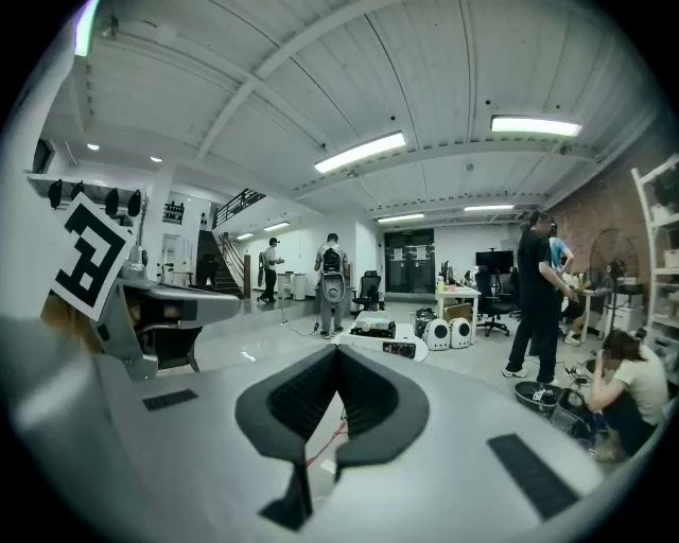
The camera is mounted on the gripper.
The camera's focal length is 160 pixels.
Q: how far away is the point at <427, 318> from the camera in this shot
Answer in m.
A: 2.183 metres.
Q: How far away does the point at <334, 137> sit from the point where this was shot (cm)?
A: 177.1 centimetres.
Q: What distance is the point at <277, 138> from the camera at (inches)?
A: 67.9 inches.
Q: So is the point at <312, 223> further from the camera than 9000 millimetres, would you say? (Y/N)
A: N.
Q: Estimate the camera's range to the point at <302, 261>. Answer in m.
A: 4.559 metres.
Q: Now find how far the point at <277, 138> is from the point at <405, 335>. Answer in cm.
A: 258.9 centimetres.
